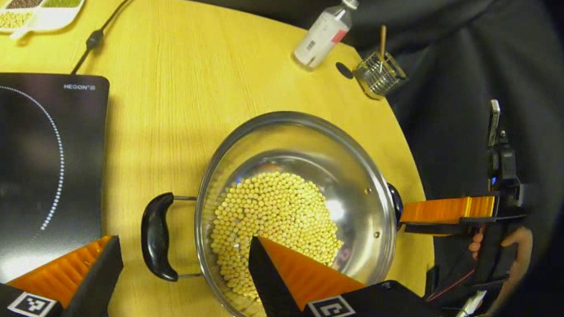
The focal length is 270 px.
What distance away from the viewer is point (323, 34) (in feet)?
1.341

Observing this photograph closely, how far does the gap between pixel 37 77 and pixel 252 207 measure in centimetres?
28.4

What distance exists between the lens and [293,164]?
12.75 inches

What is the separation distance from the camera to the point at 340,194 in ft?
1.114

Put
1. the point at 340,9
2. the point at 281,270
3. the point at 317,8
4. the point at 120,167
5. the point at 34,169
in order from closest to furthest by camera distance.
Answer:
the point at 281,270 → the point at 34,169 → the point at 120,167 → the point at 340,9 → the point at 317,8

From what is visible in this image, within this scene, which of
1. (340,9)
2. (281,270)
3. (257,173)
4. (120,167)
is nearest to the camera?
(281,270)

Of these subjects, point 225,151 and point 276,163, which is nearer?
point 225,151

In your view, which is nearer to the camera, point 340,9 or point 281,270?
point 281,270

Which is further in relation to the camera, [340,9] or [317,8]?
[317,8]

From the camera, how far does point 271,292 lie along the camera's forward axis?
0.366ft

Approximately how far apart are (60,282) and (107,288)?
0.033m

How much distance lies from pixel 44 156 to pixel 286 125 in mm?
238

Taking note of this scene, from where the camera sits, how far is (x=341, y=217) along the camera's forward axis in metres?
0.335

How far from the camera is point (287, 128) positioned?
280mm

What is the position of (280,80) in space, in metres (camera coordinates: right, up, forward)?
(0.004, 0.151, 0.437)

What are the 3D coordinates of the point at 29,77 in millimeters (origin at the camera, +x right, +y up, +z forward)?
(-244, 92, 156)

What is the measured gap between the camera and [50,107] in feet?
0.540

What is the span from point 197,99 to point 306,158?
6.59 inches

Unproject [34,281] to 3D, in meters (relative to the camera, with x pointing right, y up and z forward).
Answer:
(-0.091, -0.064, 0.059)

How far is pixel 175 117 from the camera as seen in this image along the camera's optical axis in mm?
296

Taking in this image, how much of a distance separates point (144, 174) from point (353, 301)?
241mm

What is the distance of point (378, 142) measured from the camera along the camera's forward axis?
522 millimetres

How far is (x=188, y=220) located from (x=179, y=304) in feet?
0.337
